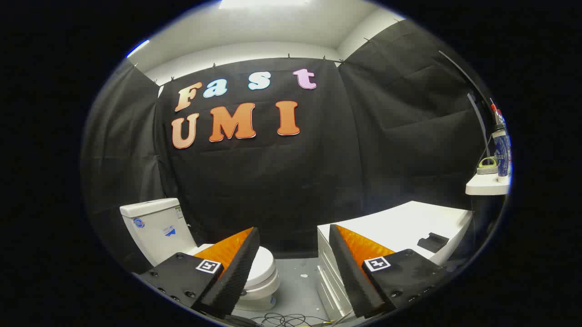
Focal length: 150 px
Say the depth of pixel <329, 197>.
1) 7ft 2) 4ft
2)
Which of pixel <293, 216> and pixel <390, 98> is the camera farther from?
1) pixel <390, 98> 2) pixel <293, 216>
2)
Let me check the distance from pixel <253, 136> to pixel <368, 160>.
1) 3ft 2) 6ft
1)
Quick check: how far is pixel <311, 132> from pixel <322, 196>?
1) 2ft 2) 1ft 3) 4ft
1)
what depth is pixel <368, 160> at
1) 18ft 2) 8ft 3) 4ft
3)
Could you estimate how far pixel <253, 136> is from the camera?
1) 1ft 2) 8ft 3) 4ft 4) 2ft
3)
